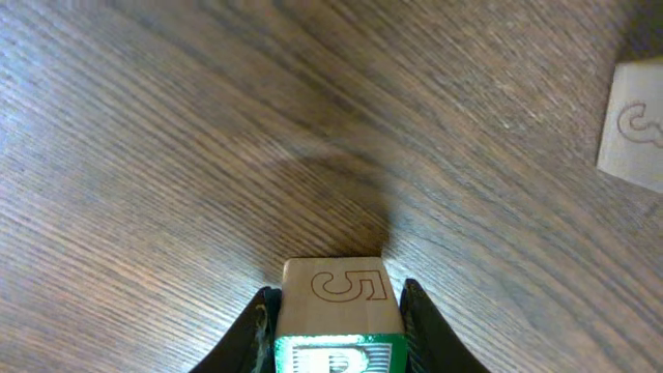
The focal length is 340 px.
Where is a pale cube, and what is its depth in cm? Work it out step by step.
Position in the image: (633, 123)
Edge pixels: (629, 62), (629, 181)
Apparent size = 181 − 62 = 119 px
True size ≈ 3.1 cm
Depth = focal length × true size / apparent size = 340 × 3.1 / 119 = 8.9 cm
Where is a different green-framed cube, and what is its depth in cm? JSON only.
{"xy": [334, 310], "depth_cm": 8.2}
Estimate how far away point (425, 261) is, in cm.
10.9
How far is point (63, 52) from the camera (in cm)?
7.6
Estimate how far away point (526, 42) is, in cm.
8.7
